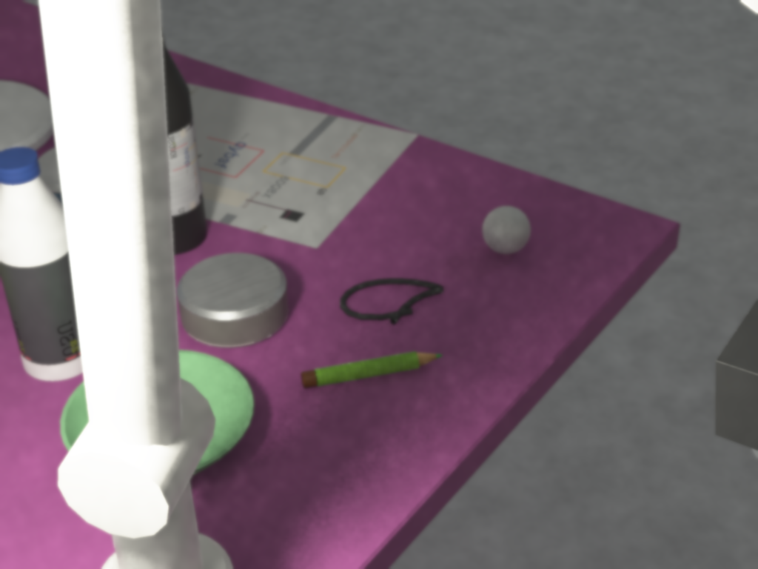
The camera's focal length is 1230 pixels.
[request] i need the depth for the bottle seen at (37,269)
Measure in centimeters. A rough figure will do. Reply in plain English.
[reply] Estimated at 86 centimeters.
[request] What's the depth of the spot at pixel (227,301) in this frame? Measure in centimeters. A rough figure will do. Reply in plain English.
[reply] That's 93 centimeters.
[request] Say which is more distant from the camera: the ball seen at (506,230) or the spot at pixel (106,42). Reply in plain English.
[reply] The ball seen at (506,230) is farther.
[request] The can seen at (232,300) is it farther from camera than the spot at pixel (386,161)? Return a boolean.
[reply] False
[request] I need the actual distance from the spot at pixel (386,161) to the ball seen at (506,230), not the on-screen one. Measure in centimeters. A rough figure will do. Reply in plain English.
[reply] It comes to 19 centimeters.
